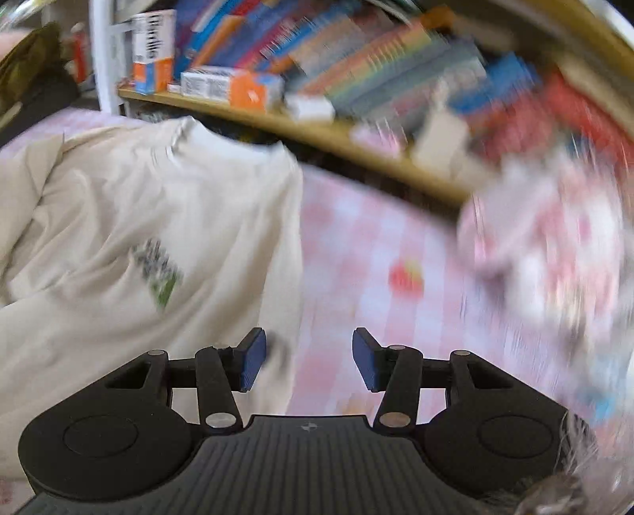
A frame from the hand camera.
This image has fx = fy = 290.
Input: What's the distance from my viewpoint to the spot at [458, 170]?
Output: 30.6 cm.
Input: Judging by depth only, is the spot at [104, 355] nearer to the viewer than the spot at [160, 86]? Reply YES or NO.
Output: YES.
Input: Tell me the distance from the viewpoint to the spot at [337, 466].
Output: 4.3 cm.
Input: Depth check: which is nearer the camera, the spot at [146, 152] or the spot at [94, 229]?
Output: The spot at [94, 229].
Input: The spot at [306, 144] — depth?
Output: 36.9 cm.
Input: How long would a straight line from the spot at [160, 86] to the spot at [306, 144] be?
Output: 26.5 cm.
